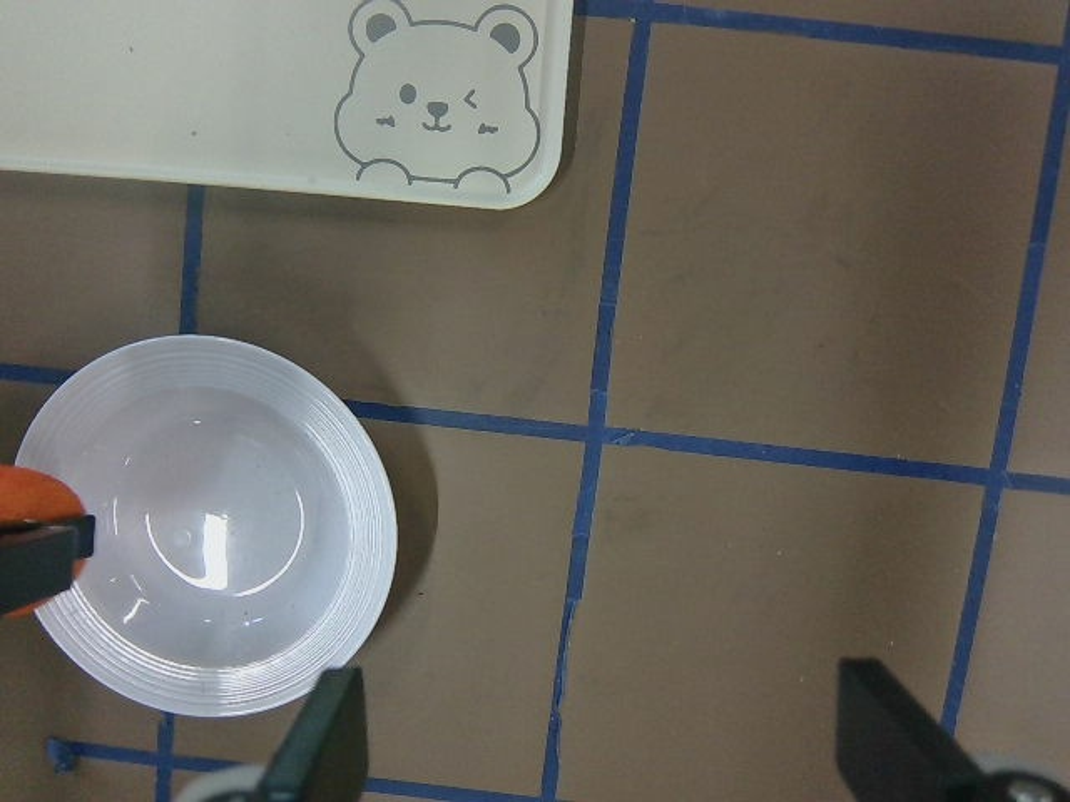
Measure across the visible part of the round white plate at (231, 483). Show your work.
Physical size ~ 22.2 cm
Opposite edges: (186, 336), (236, 714)
Size in the image = sqrt((236 - 186)**2 + (714 - 336)**2) = 381 px
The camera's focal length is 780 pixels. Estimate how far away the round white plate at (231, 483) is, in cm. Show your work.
Distance = focal length * physical size / size in the image = 780 * 22.2 / 381 = 45.4 cm
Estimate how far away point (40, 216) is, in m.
0.454
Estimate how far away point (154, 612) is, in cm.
46.5
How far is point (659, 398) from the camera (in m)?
0.458
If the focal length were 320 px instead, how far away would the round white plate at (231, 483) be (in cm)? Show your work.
Distance = focal length * physical size / size in the image = 320 * 22.2 / 381 = 18.6 cm
